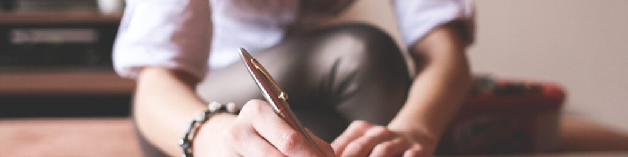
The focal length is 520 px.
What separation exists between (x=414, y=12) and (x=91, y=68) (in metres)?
1.24

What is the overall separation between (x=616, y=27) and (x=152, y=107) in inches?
58.5

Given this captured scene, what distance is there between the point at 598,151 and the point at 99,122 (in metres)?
0.93

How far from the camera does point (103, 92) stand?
1572 millimetres

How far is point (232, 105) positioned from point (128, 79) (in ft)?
4.13

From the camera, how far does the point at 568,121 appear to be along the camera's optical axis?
4.14 ft

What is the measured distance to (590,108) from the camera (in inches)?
62.1

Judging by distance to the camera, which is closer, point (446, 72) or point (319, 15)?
point (446, 72)

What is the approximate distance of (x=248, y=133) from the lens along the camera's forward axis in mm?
326

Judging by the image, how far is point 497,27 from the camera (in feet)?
5.04

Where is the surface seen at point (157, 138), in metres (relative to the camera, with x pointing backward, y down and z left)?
(-0.45, 0.05, 0.14)

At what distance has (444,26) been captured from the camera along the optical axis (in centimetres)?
61

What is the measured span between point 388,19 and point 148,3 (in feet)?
3.70

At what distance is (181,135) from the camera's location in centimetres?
41

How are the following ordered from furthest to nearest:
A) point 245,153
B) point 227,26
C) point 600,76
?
point 600,76
point 227,26
point 245,153

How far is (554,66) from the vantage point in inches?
61.6

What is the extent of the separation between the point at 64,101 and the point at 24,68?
0.15 metres

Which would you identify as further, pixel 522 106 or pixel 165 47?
pixel 522 106

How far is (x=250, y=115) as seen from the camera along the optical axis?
0.32 metres

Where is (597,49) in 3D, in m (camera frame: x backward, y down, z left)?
(-1.55, -0.09, -0.85)

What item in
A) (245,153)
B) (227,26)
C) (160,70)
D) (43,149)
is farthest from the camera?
(43,149)

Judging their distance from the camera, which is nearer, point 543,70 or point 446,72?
point 446,72

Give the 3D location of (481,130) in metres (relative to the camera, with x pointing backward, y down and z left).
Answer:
(-0.85, 0.09, -0.27)
